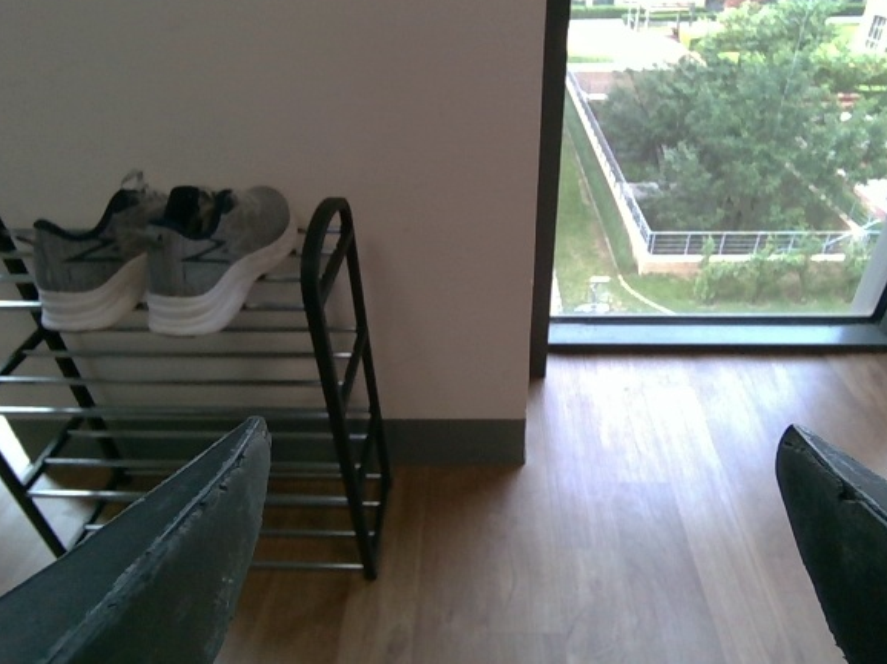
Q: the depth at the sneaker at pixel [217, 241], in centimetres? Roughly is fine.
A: 56
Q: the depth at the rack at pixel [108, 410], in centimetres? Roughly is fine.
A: 84
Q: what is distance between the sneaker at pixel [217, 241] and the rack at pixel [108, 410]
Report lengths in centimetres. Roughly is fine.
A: 43
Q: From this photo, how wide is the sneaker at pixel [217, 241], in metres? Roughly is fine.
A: 0.13
